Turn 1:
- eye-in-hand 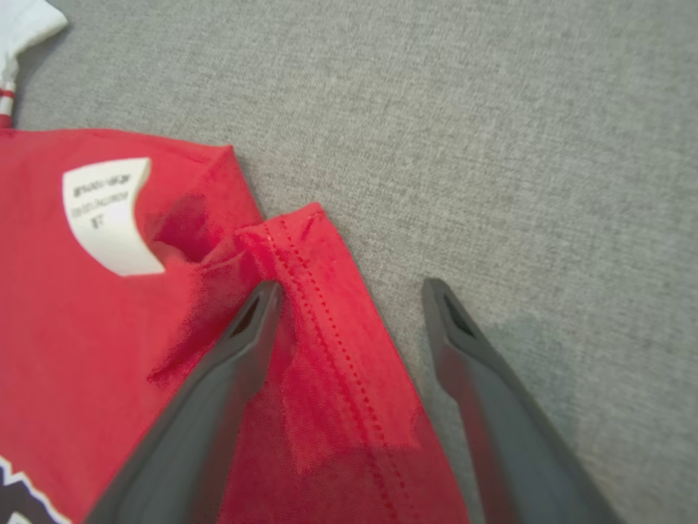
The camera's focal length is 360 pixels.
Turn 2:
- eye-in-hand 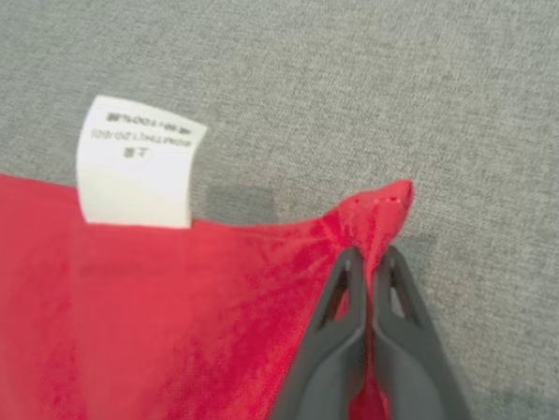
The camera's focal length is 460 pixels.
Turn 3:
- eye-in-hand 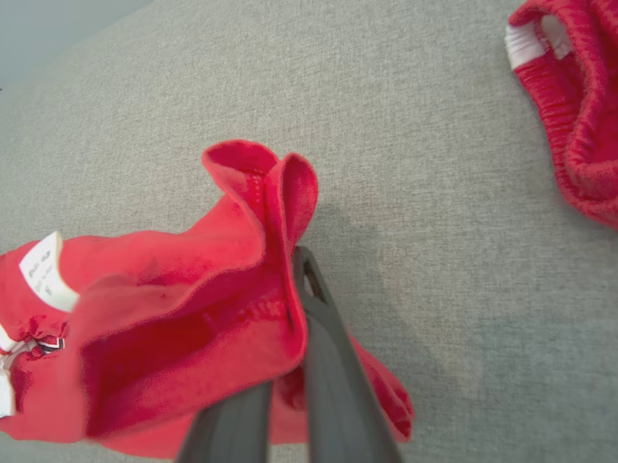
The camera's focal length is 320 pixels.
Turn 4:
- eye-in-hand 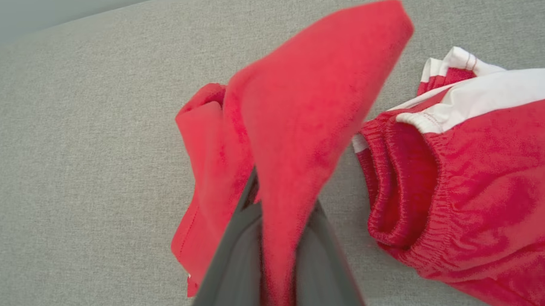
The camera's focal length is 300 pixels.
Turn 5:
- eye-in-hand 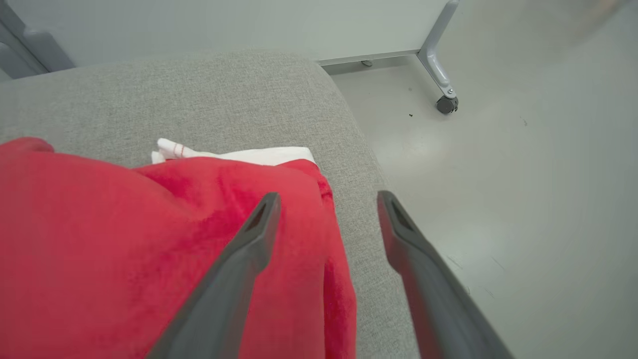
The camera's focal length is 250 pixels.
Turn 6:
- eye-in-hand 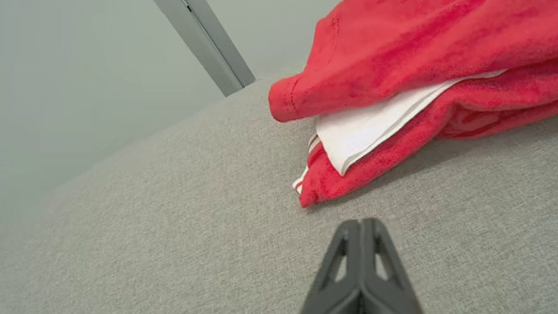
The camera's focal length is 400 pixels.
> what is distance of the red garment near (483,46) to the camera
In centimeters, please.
18.3
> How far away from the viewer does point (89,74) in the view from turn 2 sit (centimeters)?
19.1
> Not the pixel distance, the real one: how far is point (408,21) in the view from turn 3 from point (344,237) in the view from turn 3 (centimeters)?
12.1
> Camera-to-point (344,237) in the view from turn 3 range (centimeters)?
15.4
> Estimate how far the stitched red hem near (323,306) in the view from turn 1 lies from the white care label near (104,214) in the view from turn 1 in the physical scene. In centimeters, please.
5.9
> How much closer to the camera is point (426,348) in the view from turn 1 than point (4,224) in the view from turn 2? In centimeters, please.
6.7
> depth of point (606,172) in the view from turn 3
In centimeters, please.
9.7
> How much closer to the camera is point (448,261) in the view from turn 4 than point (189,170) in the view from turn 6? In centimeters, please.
19.7
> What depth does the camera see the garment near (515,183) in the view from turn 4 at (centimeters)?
14.9
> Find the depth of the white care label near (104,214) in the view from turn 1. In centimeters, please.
8.2
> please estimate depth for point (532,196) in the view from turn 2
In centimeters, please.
11.1
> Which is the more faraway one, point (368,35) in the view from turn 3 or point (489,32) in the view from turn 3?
point (368,35) in the view from turn 3
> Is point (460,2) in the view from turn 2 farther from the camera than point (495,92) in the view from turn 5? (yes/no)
No
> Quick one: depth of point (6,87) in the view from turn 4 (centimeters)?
38.1
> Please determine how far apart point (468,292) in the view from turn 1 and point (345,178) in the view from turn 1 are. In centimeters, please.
4.8
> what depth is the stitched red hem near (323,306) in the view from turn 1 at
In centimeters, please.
10.0
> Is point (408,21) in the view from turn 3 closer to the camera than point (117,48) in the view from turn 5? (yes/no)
Yes
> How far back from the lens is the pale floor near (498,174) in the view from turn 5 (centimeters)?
71.9
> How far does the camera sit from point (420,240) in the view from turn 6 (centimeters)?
18.6
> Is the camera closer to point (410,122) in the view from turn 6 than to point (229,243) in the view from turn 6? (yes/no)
Yes
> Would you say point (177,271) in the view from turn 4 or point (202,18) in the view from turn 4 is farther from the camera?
point (202,18) in the view from turn 4
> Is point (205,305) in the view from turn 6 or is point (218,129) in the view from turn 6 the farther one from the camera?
point (218,129) in the view from turn 6
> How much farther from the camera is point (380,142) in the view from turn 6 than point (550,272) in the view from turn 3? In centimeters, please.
8.8
